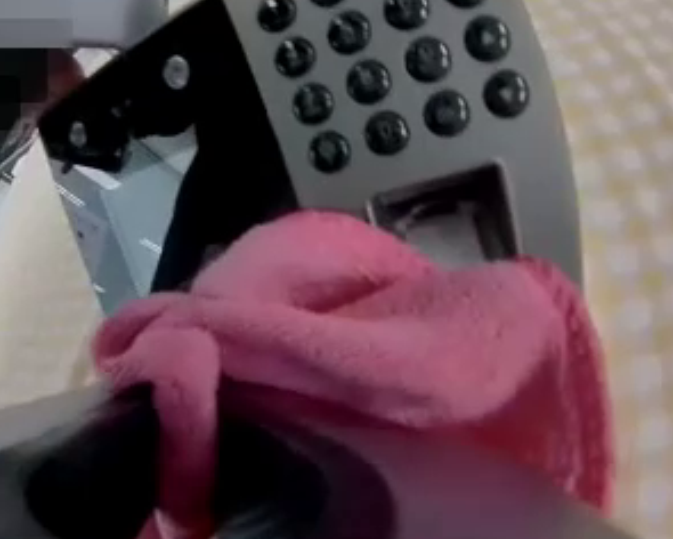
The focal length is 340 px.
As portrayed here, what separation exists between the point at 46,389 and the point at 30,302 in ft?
0.353

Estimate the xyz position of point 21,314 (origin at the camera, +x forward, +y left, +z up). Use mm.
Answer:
(238, 288, -57)

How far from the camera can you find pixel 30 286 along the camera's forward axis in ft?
0.824

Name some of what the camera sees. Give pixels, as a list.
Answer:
- pink cloth (370, 332)

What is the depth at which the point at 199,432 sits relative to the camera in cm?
7.4

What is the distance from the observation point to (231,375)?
79mm

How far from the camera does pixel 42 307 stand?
0.230 metres

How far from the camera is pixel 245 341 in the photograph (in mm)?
77

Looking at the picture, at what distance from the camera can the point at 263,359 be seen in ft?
0.257

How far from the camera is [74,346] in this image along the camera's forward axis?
199 millimetres

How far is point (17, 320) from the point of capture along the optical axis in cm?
23.8

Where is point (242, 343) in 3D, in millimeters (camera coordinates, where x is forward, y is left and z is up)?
(77, 20, -17)
